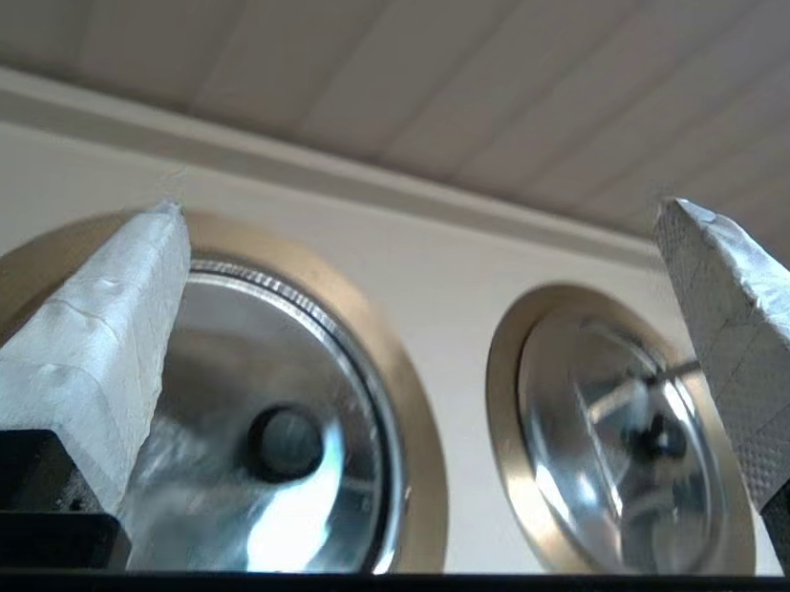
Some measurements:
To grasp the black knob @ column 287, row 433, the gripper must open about 4.0 cm.
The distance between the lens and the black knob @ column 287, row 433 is 32.9 cm.
